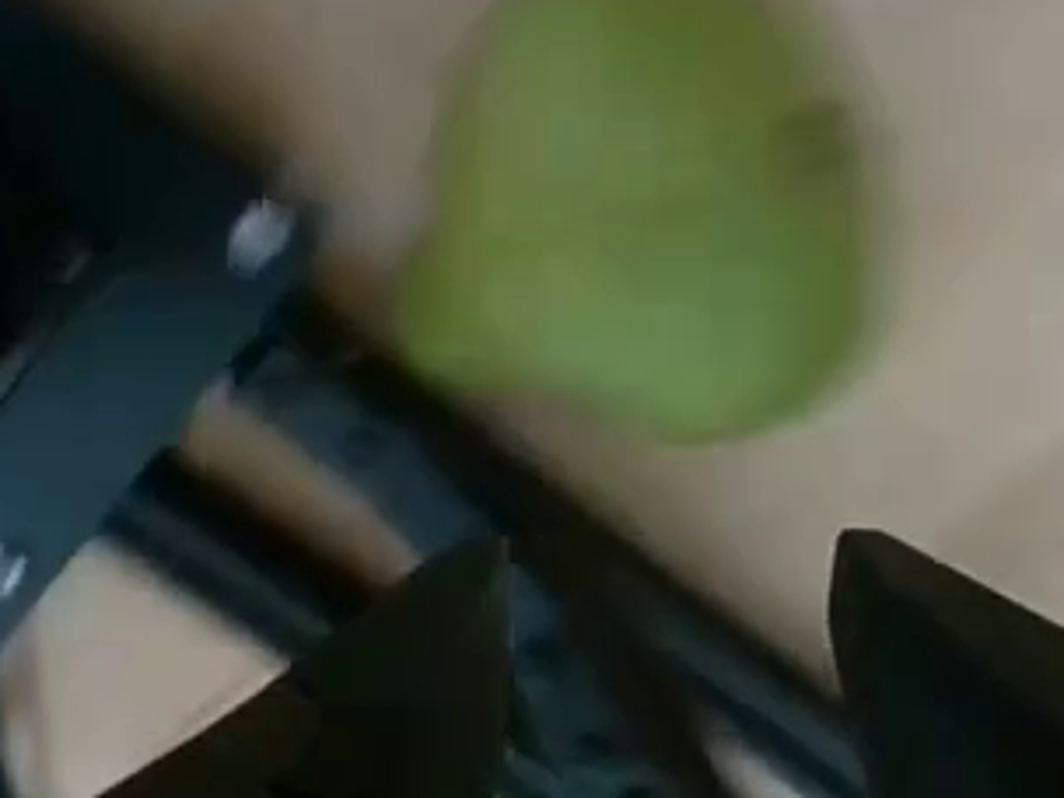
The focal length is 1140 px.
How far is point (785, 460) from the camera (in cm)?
26.5
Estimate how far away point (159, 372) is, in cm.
22.3
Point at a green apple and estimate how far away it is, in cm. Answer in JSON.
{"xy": [642, 190], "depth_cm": 20.2}
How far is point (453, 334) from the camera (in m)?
0.225
